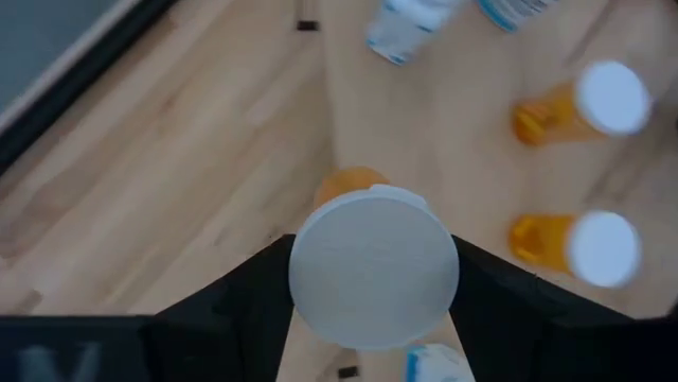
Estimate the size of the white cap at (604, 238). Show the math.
Physical span ≈ 4.5 cm
Opposite edges: (604, 211), (604, 287)
Span in pixels = 287 − 211 = 76 px
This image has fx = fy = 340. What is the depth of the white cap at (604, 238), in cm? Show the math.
Depth = focal length × physical span ÷ span in pixels = 340 × 4.5 ÷ 76 = 20.1 cm
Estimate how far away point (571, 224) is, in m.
0.21
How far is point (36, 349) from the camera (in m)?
0.03
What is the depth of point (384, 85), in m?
0.25
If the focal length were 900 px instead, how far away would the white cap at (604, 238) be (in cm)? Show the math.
Depth = focal length × physical span ÷ span in pixels = 900 × 4.5 ÷ 76 = 53.3 cm
